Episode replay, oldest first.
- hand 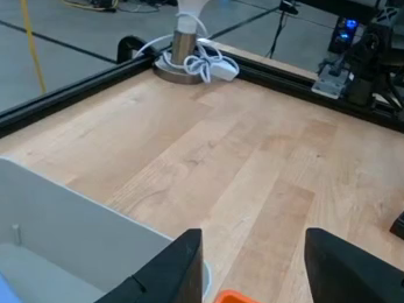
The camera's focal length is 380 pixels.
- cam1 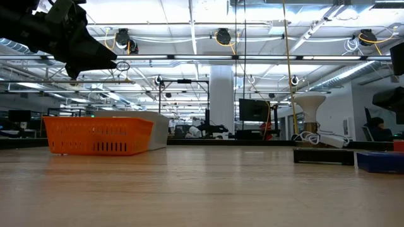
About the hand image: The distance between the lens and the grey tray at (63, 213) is 0.27 meters.
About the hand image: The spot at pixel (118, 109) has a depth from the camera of 0.54 meters.
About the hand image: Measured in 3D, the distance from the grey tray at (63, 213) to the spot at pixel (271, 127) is 0.38 meters.
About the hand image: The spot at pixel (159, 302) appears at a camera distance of 0.06 meters.
